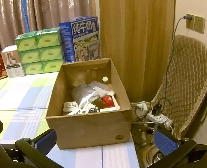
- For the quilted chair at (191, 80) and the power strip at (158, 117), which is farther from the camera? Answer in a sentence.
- The power strip lies farther out.
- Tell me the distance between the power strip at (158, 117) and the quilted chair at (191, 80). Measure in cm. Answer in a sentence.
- I'd say 29.7 centimetres.
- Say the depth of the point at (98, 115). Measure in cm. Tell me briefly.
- Maybe 34.8 centimetres.
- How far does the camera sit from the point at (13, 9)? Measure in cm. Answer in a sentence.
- The point at (13, 9) sits about 137.3 centimetres away.
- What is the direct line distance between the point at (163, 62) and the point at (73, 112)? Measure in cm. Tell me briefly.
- Roughly 82.6 centimetres in a straight line.
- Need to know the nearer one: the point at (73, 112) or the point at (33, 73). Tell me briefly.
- Looks like the point at (73, 112).
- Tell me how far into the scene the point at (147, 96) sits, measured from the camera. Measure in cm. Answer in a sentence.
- I'd say 119.5 centimetres.
